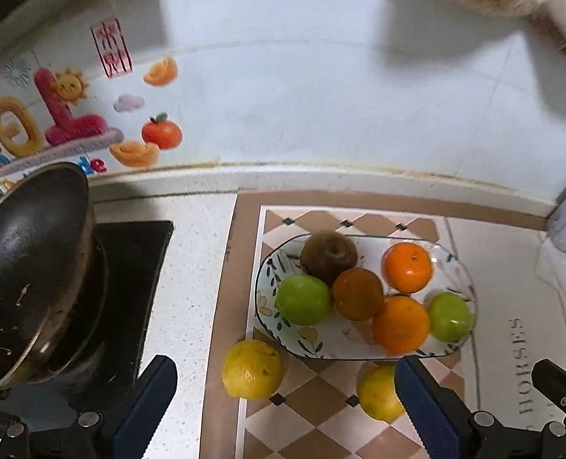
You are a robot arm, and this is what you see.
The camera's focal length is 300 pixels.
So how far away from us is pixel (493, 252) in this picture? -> That's 0.382 m.
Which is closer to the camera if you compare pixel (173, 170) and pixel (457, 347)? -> The nearer one is pixel (457, 347).
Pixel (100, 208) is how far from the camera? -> 0.463 m from the camera.
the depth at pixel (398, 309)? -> Maybe 0.276 m.
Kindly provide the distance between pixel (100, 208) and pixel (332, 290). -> Roughly 0.432 m.
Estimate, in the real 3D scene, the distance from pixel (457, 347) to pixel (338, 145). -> About 0.302 m apart.
